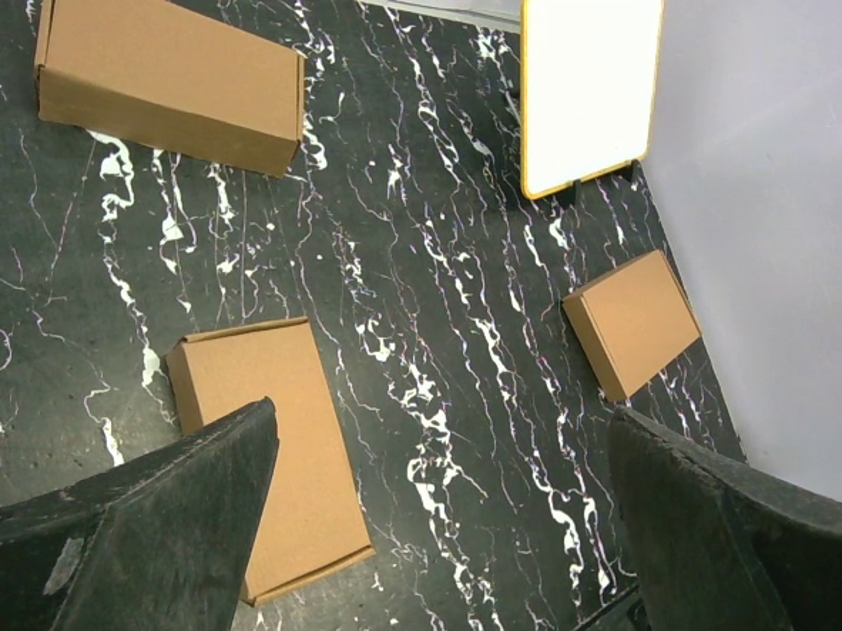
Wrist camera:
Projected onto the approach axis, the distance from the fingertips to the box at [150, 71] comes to 33 cm.
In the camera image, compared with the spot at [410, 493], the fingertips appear higher.
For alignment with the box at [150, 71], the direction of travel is left.
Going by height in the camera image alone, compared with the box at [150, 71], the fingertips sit lower.
